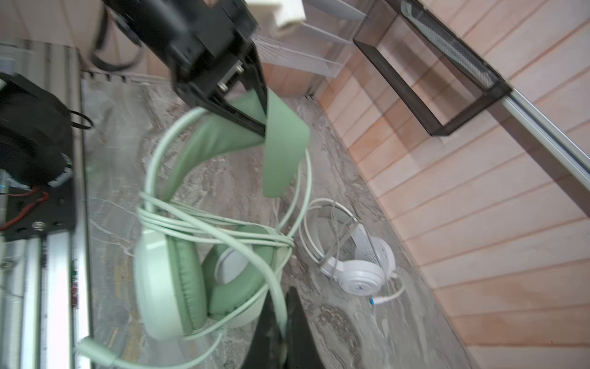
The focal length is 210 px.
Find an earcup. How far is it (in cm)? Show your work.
Position in the image: (185, 265)
Edge pixels: (181, 239), (197, 329)
Size in pixels = sqrt((197 - 181)^2 + (329 - 239)^2) = 91 px
Physical size ≈ 6.4 cm
Distance = focal length * physical size / size in pixels = 210 * 6.4 / 91 = 14.8 cm
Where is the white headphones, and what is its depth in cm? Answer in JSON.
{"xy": [361, 275], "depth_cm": 39.8}
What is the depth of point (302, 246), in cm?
47.1
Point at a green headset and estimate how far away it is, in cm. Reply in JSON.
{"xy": [185, 291], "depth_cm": 14.6}
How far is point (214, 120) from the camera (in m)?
0.19
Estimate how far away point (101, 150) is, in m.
0.39
